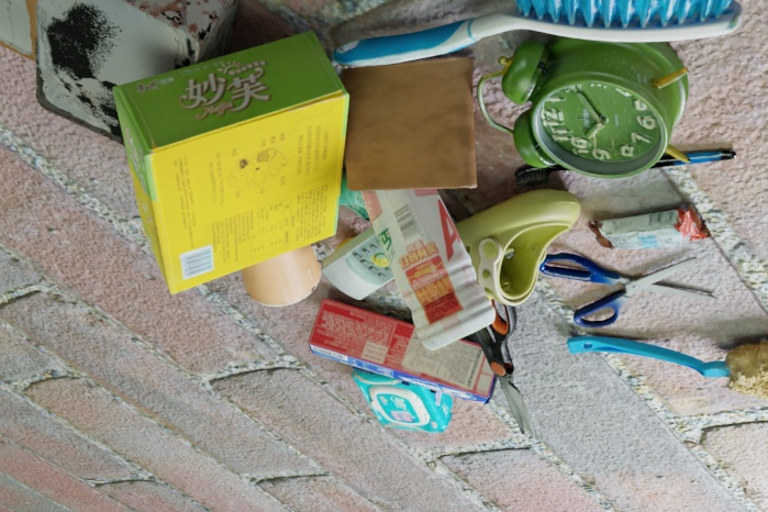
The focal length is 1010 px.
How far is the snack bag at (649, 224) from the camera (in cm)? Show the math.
Opposite edges: (597, 240), (704, 222)
True span across the line of sight ≈ 9.4 cm
Span in the image = sqrt((704 - 597)^2 + (240 - 222)^2) = 109 px
Distance = focal length * true span / span in the image = 1010 * 9.4 / 109 = 87.1 cm
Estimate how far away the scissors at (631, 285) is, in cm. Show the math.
Opposite edges: (541, 268), (713, 296)
True span across the line of sight ≈ 16.6 cm
Span in the image = sqrt((713 - 541)^2 + (296 - 268)^2) = 174 px
Distance = focal length * true span / span in the image = 1010 * 16.6 / 174 = 96.4 cm
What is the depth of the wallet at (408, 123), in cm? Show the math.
Opposite edges: (347, 124), (474, 124)
True span across the line of sight ≈ 10.1 cm
Span in the image = 474 - 347 = 127 px
Distance = focal length * true span / span in the image = 1010 * 10.1 / 127 = 80.3 cm
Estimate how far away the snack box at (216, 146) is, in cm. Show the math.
Opposite edges: (133, 185), (348, 122)
True span across the line of sight ≈ 18.0 cm
Span in the image = sqrt((348 - 133)^2 + (185 - 122)^2) = 224 px
Distance = focal length * true span / span in the image = 1010 * 18.0 / 224 = 81.2 cm
